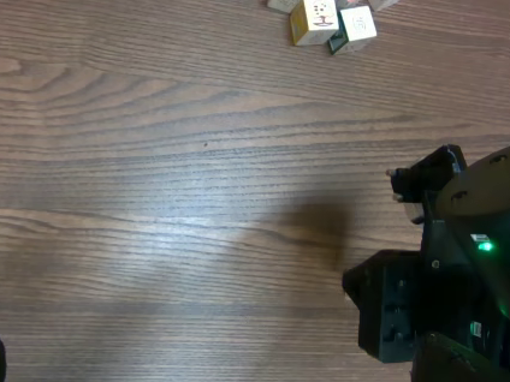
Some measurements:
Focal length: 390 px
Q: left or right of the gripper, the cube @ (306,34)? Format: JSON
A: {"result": "right"}
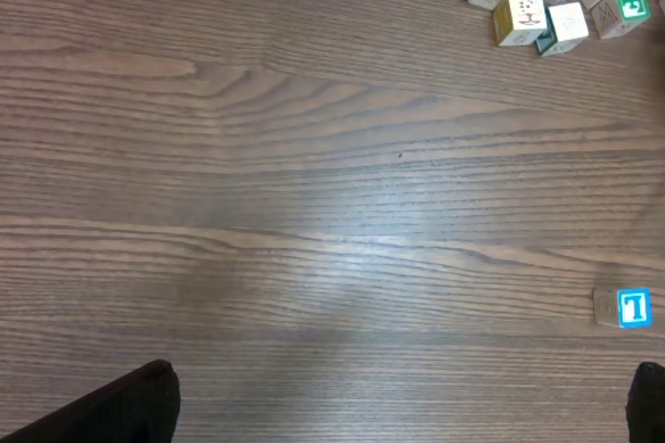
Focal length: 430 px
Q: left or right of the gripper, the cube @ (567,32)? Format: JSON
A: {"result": "right"}
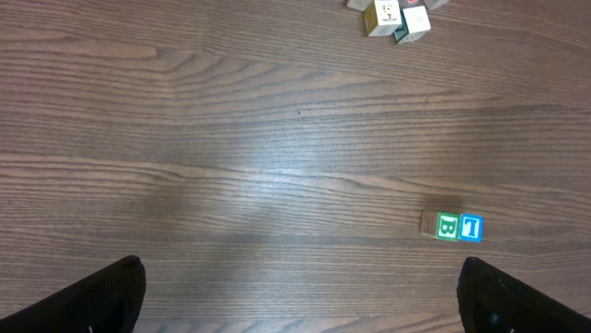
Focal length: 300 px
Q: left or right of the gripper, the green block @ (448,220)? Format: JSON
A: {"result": "right"}
